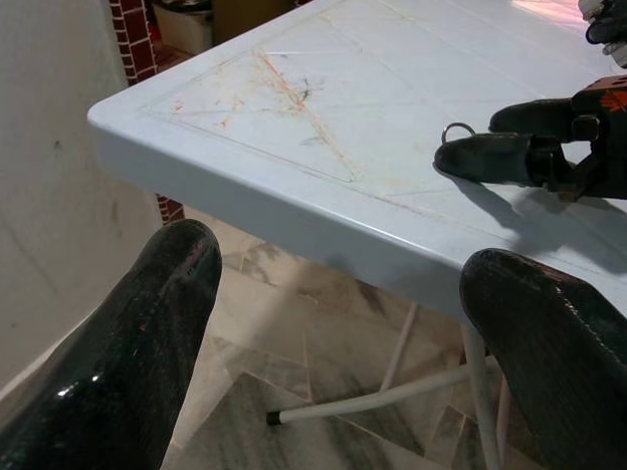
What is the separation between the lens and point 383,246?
22.3 cm

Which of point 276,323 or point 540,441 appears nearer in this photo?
point 540,441

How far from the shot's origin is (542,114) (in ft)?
0.80

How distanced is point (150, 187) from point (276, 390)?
720 mm

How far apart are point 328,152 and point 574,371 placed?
0.742 ft

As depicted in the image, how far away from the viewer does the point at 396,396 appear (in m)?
0.75

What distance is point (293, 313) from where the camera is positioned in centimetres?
104.0

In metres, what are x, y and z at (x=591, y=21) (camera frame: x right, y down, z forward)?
(0.142, -0.109, 0.206)

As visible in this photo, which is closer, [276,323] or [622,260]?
[622,260]

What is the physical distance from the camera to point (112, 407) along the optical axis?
0.06 m

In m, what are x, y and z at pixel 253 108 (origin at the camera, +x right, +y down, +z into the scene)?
(-0.045, -0.096, 0.310)

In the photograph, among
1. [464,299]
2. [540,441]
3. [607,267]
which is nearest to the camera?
[540,441]

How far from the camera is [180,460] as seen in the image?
806 mm

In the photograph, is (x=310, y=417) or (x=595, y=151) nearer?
(x=595, y=151)

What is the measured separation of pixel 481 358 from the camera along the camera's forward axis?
55.6 cm

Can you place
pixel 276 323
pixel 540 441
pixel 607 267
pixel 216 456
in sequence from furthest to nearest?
pixel 276 323
pixel 216 456
pixel 607 267
pixel 540 441

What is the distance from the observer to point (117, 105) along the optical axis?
0.30 metres

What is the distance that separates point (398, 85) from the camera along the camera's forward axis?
36.0 cm

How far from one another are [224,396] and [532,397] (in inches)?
35.67

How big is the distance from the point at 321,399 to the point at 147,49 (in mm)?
786

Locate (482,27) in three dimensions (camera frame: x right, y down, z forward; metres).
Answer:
(0.212, -0.260, 0.505)

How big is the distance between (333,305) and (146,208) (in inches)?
20.29

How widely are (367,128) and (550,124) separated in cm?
11.9
